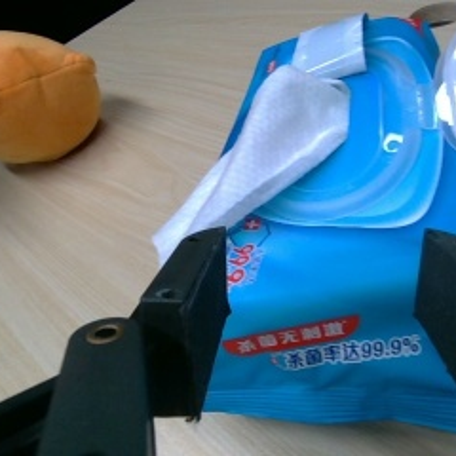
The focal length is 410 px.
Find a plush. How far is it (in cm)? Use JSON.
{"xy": [12, 86], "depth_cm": 32.2}
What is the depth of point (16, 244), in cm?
31.6
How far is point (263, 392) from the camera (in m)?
0.158
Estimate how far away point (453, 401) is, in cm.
14.2
